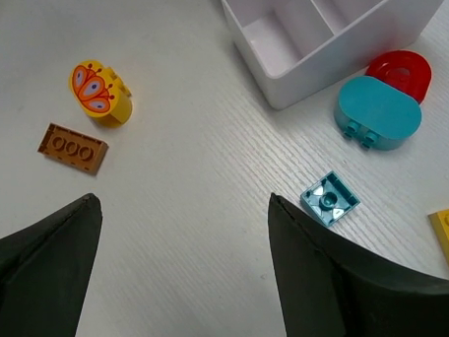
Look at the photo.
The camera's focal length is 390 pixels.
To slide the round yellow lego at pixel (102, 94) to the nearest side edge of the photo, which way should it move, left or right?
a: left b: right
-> a: left
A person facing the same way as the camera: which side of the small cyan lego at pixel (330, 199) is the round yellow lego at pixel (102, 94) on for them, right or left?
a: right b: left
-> b: left
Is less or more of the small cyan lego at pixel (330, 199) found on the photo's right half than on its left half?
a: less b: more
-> b: more
